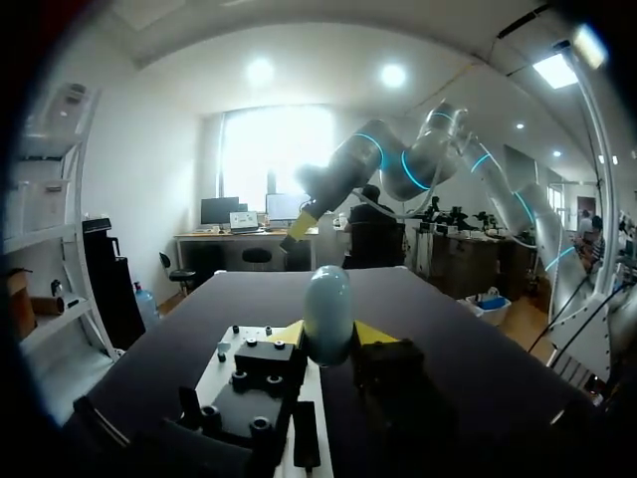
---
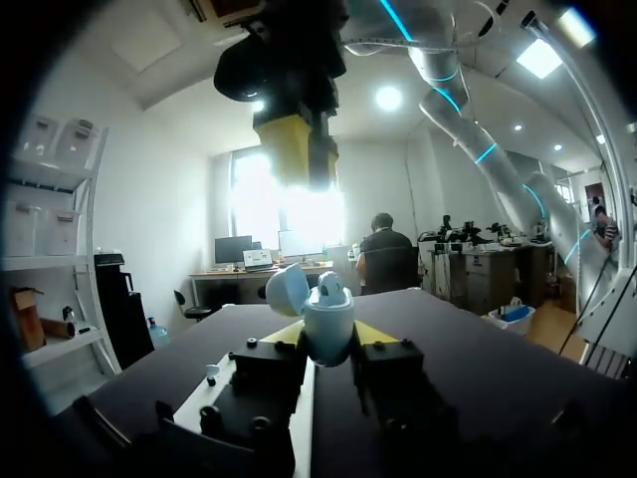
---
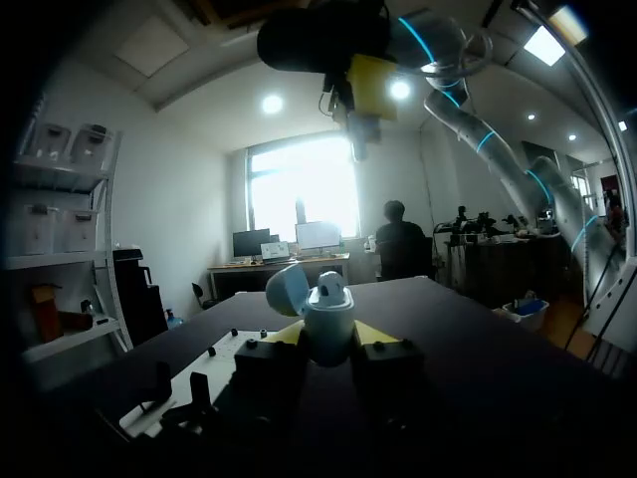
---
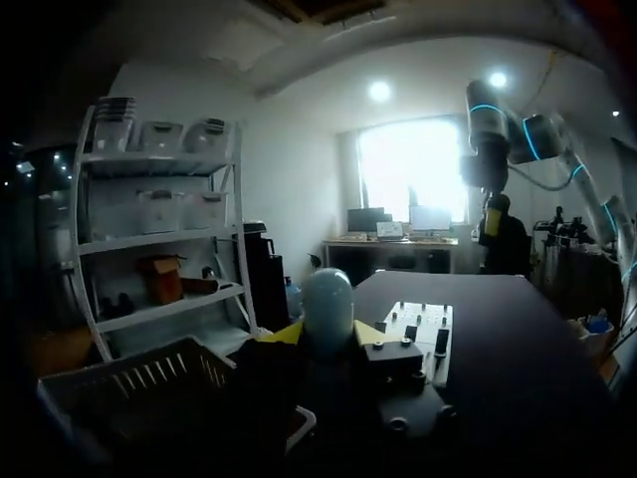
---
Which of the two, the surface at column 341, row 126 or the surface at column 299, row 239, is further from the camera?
It's the surface at column 341, row 126.
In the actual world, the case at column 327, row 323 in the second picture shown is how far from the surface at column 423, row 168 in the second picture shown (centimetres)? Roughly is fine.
Estimated: 313 cm.
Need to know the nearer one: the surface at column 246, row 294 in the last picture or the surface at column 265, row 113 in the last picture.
I'd say the surface at column 246, row 294 in the last picture.
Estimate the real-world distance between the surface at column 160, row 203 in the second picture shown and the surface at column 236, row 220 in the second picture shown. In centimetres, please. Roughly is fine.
125 cm
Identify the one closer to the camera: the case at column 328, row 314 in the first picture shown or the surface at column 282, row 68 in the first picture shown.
That would be the case at column 328, row 314 in the first picture shown.
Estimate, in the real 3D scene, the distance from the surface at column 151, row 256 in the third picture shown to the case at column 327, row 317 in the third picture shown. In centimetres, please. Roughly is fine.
Straight line: 217 cm.
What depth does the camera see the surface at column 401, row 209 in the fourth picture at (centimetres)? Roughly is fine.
Looks like 294 cm.
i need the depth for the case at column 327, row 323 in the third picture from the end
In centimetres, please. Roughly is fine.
About 8 cm.
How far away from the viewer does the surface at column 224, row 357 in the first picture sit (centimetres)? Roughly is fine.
Depth: 24 cm.
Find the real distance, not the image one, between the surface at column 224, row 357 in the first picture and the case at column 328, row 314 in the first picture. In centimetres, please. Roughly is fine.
I get 24 cm.
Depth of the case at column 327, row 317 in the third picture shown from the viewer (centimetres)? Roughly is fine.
Depth: 10 cm.
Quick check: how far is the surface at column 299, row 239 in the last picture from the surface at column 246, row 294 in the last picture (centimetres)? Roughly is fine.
Close to 126 cm.
